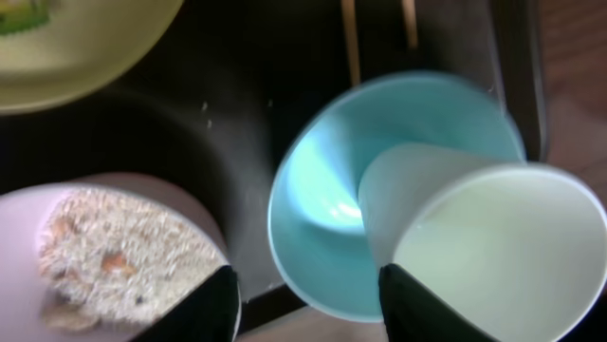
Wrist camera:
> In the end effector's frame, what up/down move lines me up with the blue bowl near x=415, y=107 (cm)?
3.3 cm up
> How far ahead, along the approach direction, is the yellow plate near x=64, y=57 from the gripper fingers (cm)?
approximately 6.9 cm
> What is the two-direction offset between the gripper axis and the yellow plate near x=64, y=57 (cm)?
10.4 cm left, then 5.8 cm up
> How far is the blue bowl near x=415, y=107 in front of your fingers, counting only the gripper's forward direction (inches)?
approximately 3.2 in
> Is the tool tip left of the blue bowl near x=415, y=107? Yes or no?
yes
